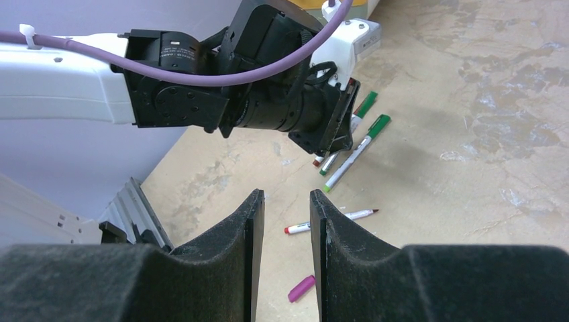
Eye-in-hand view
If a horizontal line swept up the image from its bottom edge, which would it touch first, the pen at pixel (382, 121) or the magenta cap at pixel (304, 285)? The magenta cap.
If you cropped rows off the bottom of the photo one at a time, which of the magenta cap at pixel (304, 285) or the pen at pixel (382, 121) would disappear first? The magenta cap.
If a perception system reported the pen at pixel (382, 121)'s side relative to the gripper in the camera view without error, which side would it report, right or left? Right.
